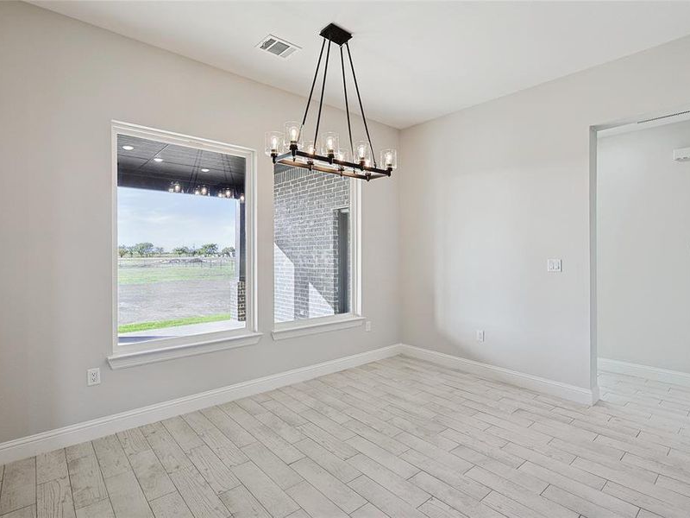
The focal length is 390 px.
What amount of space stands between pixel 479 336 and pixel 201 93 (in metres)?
3.63

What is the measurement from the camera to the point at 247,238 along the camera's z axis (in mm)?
3700

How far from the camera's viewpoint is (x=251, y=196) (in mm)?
3724

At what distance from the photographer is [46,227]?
2.64m

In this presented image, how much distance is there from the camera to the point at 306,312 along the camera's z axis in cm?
422

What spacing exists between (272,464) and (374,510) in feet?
2.48

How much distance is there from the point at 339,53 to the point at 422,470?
123 inches

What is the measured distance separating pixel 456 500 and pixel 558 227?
8.52ft

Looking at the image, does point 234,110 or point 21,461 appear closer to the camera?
point 21,461

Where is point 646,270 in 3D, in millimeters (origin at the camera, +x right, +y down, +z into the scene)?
(3254, 125, 4059)

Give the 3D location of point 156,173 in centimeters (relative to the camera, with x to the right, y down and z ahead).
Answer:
(-156, -71, 324)

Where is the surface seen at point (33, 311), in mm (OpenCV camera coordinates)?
(-2044, 342, 2591)

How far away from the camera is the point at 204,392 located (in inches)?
132

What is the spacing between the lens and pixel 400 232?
16.7 ft

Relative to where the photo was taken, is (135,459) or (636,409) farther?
(636,409)

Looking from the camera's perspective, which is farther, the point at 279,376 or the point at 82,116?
the point at 279,376

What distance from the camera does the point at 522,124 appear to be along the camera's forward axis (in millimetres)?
3810

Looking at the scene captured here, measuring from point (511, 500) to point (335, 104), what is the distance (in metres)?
3.83

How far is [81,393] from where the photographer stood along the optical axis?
276 cm

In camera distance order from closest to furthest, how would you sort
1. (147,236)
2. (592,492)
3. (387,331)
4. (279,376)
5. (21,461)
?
1. (592,492)
2. (21,461)
3. (147,236)
4. (279,376)
5. (387,331)

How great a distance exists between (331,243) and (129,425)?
2594mm

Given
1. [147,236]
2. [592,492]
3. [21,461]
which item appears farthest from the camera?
[147,236]

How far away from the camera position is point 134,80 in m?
2.99
